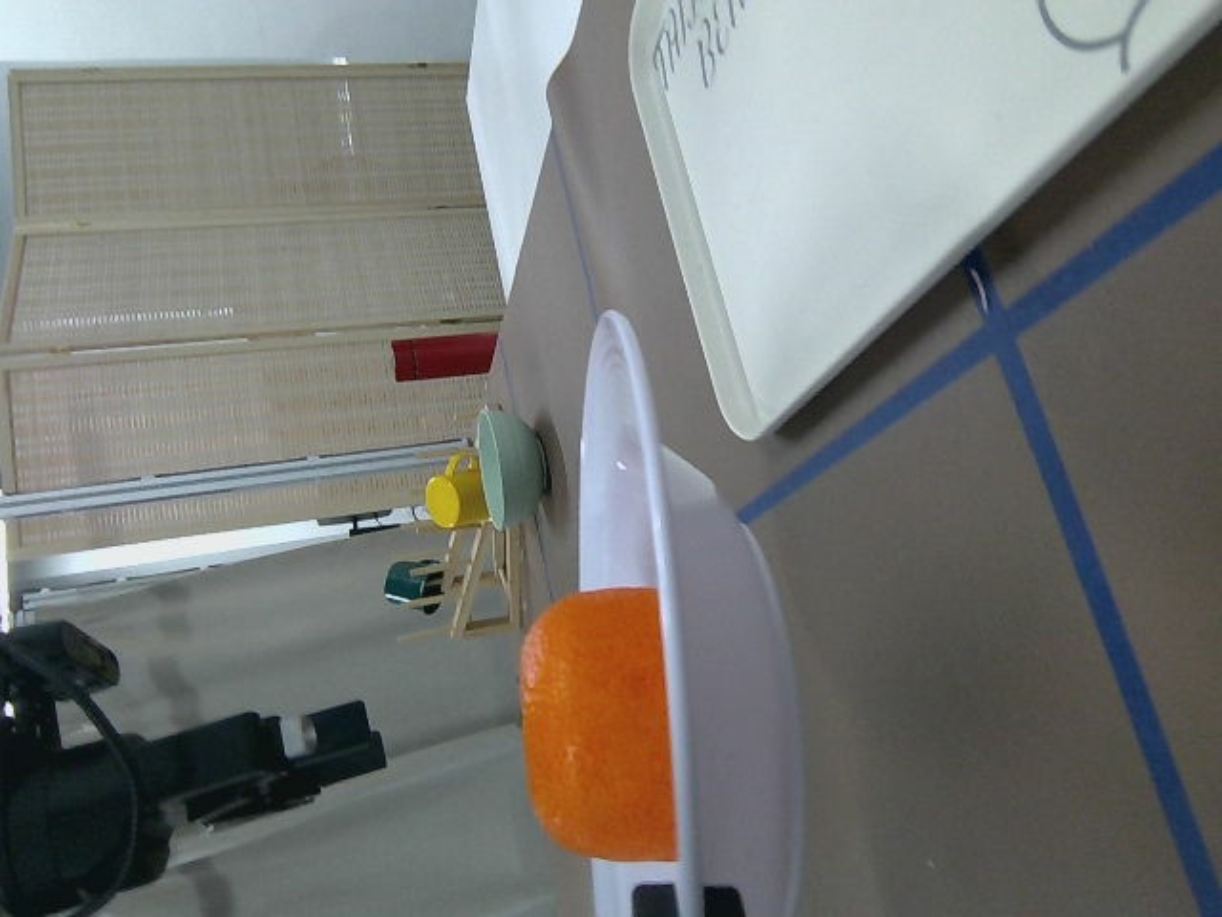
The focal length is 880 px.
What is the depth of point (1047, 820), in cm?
29.3
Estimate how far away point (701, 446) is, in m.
0.537
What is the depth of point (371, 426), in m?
1.919
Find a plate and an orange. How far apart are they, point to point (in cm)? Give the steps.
Plate: at (655, 526), depth ≈ 17.0 cm
Orange: at (596, 730), depth ≈ 19.0 cm
Gap in the image plane ≈ 4.7 cm
Depth gap = 19.0 - 17.0 = 2.0 cm
Distance = √(gap in the image plane² + depth gap²) = √(4.7² + 2.0²) = 5.1 cm
